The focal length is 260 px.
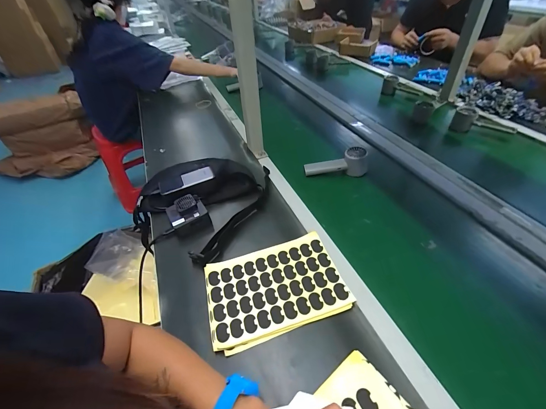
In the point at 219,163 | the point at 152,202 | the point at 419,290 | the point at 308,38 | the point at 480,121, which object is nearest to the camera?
the point at 419,290

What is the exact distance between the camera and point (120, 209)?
7.341ft

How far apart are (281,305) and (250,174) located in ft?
1.05

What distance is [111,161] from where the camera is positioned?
1.59 meters

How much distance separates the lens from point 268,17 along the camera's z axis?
7.776 feet

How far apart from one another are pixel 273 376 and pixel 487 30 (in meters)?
1.75

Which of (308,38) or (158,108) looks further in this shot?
(308,38)

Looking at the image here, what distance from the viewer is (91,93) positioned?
1.28 metres

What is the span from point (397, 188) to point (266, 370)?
1.540ft

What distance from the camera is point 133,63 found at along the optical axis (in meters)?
1.09

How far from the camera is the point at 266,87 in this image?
1219 mm

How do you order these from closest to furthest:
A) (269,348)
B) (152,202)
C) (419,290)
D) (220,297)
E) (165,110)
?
(269,348) < (220,297) < (419,290) < (152,202) < (165,110)

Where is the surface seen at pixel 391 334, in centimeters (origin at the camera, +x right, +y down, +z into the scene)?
(17.6, 19.4, 38.7)

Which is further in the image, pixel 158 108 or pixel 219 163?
pixel 158 108

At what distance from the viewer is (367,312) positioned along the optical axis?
410mm

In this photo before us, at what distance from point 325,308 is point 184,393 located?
0.731 feet

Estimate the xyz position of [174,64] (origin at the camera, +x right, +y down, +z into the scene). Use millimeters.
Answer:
(-429, -607, 1127)

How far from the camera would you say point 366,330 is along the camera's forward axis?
1.274 feet

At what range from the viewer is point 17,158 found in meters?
2.05

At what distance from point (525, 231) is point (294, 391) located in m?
0.52

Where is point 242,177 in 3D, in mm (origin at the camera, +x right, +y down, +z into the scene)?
(-76, -66, 631)

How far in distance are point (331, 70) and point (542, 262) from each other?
3.970ft

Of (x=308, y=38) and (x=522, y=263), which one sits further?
(x=308, y=38)
